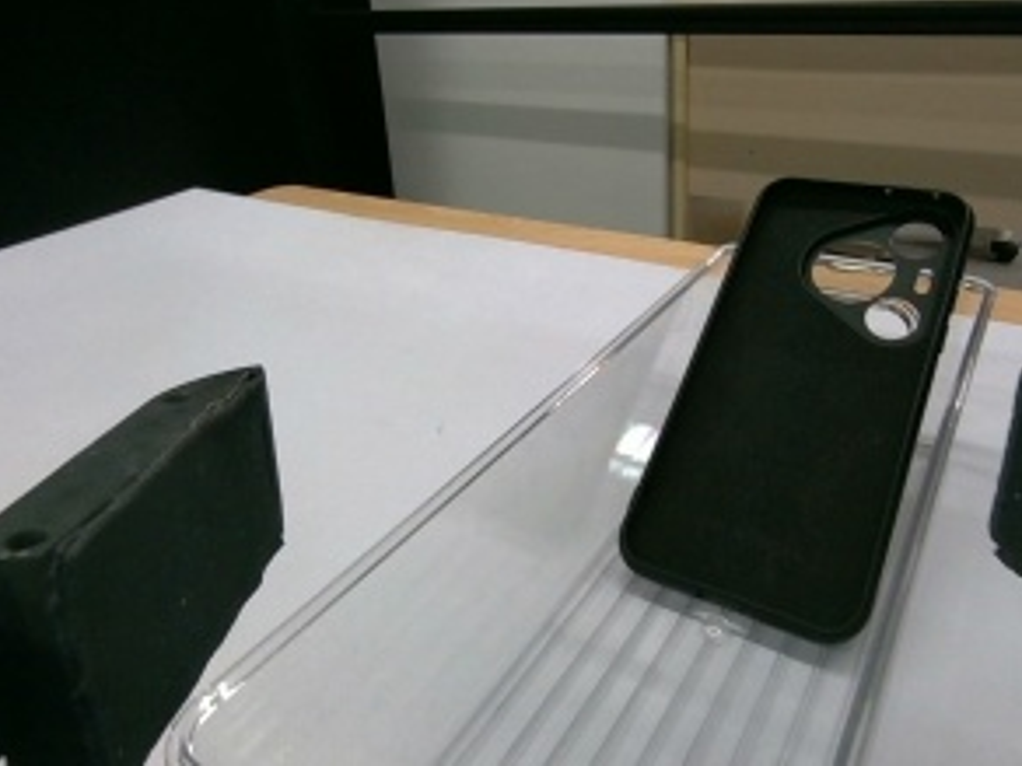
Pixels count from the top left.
Input: gripper aperture needed for the black phone case in inches? Leave out the unit.
Output: 3.0
Input: how far away is the black phone case at x=761, y=515 from the tray at x=488, y=652
(Unit: inches) Leave out the unit.
Output: 3.6
